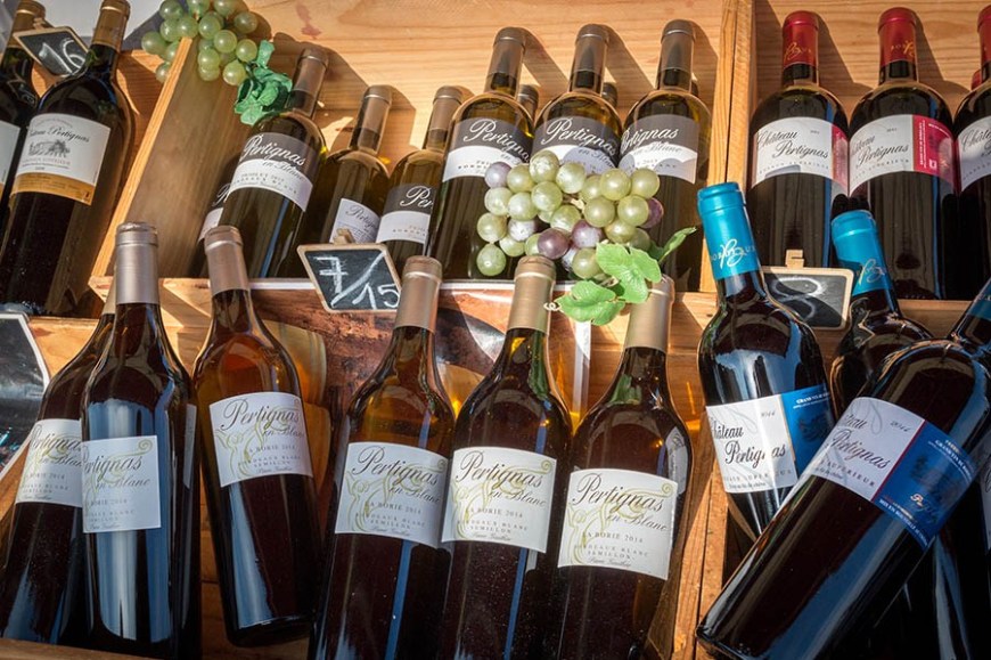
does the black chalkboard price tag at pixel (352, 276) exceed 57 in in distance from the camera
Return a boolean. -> false
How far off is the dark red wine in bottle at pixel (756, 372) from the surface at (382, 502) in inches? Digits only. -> 10.1
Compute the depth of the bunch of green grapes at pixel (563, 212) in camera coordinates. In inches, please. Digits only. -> 41.9
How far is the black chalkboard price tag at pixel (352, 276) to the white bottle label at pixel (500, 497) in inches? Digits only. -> 8.7
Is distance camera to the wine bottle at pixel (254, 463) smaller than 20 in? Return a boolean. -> false
